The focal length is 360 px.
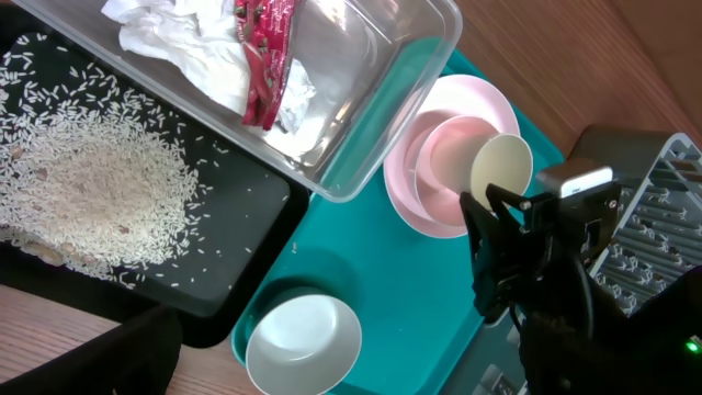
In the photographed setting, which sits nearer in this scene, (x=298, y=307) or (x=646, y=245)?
(x=298, y=307)

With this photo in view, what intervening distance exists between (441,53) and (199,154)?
23.3cm

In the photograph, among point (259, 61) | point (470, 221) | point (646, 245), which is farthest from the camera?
point (646, 245)

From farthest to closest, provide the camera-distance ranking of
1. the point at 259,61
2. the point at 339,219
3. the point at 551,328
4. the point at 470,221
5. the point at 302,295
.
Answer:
the point at 339,219
the point at 302,295
the point at 470,221
the point at 259,61
the point at 551,328

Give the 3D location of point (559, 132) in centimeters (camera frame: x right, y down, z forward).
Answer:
(28.3, -9.1, 48.4)

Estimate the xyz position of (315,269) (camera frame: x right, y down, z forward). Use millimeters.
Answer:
(-42, 79, 399)

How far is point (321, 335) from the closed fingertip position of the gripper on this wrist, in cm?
34.5

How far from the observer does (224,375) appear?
0.39 meters

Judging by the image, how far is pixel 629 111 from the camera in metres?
0.52

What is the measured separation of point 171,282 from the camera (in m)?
0.35

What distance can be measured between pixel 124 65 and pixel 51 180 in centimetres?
13.2

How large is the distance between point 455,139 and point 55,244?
0.38 m

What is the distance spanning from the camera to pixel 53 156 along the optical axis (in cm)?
29.4

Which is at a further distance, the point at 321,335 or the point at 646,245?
the point at 646,245

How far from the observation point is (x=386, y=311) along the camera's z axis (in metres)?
0.45

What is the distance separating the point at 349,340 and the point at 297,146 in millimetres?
218

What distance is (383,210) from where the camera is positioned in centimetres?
41.1

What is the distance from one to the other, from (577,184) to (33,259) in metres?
0.43

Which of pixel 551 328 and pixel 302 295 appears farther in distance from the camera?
pixel 302 295

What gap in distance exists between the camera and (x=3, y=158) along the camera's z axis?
0.28m

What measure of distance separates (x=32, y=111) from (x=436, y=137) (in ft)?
1.17

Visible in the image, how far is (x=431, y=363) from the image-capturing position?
490 mm

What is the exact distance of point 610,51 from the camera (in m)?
0.48

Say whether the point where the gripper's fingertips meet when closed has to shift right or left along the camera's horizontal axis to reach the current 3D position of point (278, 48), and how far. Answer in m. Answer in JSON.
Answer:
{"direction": "left", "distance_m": 0.060}

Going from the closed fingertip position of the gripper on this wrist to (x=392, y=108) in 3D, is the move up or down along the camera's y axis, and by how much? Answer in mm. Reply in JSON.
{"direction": "up", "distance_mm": 114}

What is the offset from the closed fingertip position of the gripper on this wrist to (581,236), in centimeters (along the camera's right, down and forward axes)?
(14.8, -0.9, 13.2)

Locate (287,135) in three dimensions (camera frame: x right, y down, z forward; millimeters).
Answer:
(-62, -60, 338)
